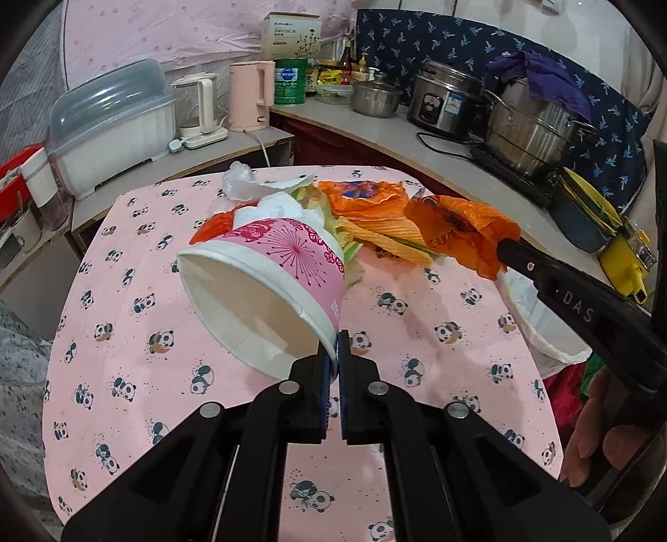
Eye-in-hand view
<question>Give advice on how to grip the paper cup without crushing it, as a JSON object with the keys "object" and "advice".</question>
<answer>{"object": "paper cup", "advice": "Grip it lightly by the rim or wall and stop closing as soon as it is held, since the thin paper dents easily."}</answer>
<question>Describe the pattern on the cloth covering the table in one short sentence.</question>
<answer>The cloth is printed with small cartoon pandas and scattered dots on a pink background.</answer>
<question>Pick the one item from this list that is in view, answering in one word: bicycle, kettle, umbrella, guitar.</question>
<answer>Kettle</answer>
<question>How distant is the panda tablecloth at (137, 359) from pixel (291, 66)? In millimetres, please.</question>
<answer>approx. 939 mm</answer>
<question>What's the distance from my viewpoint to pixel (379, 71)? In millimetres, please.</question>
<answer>approx. 997 mm</answer>
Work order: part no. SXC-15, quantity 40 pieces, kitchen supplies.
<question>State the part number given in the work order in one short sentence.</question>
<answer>The part number is SXC-15.</answer>
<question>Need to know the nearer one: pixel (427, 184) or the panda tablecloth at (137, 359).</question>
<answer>the panda tablecloth at (137, 359)</answer>
